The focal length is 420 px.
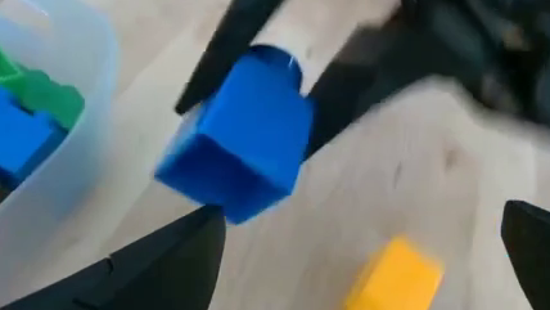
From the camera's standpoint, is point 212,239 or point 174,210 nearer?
point 212,239

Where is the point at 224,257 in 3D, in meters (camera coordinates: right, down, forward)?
(-0.025, 0.052, 0.215)

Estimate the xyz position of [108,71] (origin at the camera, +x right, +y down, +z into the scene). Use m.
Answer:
(-0.097, -0.049, 0.255)

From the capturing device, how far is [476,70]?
12.2 centimetres

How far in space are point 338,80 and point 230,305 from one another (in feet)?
0.400

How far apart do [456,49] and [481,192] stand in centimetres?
19.1

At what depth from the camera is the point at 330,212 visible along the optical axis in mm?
242

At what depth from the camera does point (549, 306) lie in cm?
8.3

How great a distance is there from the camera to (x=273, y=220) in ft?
0.760

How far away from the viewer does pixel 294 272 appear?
0.219 metres

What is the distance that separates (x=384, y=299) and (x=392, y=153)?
0.367ft

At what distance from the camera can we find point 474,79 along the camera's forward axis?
0.410ft

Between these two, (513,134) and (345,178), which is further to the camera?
(513,134)

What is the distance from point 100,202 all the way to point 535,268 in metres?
0.193

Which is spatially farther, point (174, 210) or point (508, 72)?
point (174, 210)

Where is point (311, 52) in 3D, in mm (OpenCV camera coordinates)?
(28, -78, 313)

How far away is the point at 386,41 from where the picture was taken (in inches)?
5.46

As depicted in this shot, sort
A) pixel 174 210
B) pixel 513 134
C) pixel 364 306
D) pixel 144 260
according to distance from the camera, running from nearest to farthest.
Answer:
pixel 144 260, pixel 364 306, pixel 174 210, pixel 513 134

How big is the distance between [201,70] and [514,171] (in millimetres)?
263

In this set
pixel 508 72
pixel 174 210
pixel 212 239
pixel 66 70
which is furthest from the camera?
pixel 66 70

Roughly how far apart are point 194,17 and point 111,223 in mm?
160

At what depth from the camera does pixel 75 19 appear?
0.897 feet

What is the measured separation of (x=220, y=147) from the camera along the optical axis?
0.361 ft
